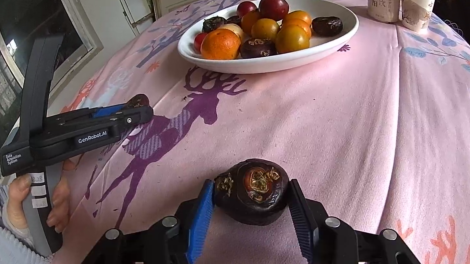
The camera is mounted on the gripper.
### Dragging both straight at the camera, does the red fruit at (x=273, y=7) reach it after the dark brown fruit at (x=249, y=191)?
yes

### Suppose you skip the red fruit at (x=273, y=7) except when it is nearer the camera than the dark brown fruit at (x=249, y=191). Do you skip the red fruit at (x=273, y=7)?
yes

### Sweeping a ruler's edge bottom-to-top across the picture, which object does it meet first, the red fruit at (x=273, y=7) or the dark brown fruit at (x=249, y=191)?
the dark brown fruit

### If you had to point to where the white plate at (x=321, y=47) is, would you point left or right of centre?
right

